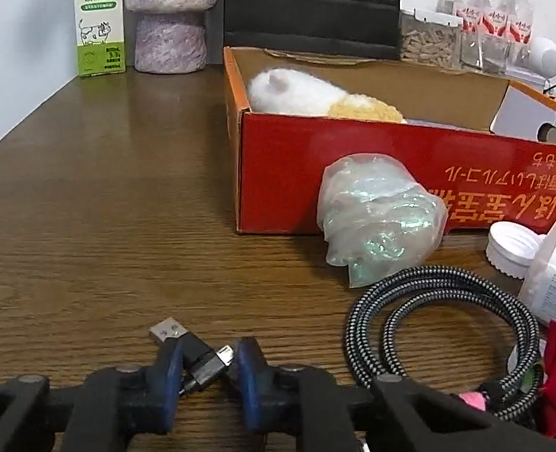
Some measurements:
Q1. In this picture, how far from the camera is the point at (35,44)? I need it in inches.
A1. Somewhere near 25.9 inches.

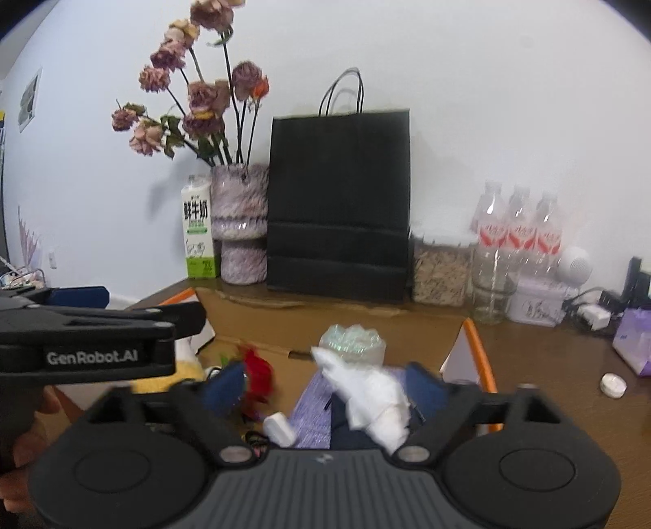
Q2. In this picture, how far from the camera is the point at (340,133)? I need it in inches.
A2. Somewhere near 18.1 inches.

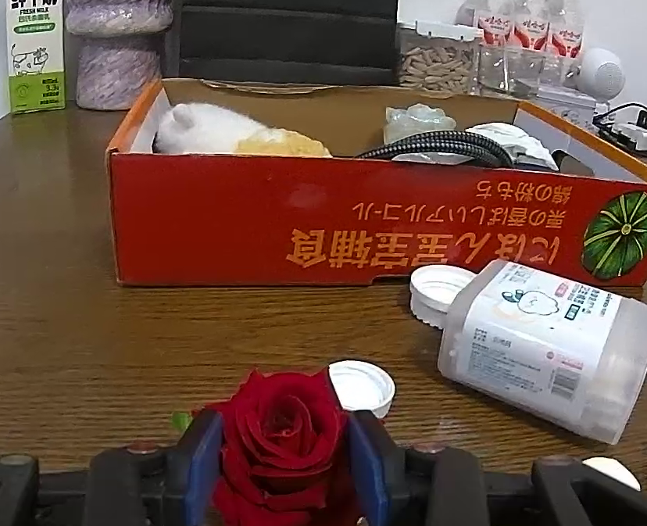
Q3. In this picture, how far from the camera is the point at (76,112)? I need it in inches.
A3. Somewhere near 25.9 inches.

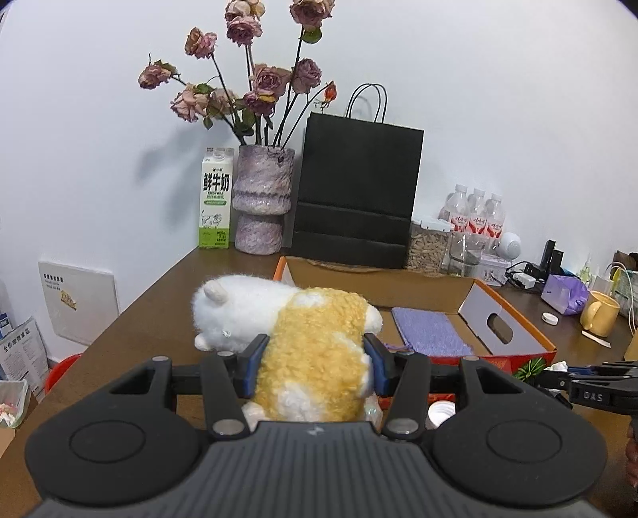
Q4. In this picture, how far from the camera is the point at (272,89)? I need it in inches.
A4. Somewhere near 18.5 inches.

